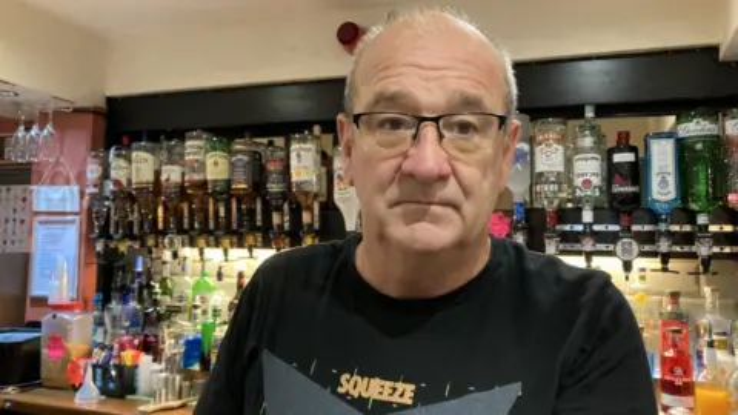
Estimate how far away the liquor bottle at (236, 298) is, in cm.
267.4
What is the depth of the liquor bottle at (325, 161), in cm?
256.1
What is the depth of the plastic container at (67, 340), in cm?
249.4
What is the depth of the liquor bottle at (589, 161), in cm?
213.9
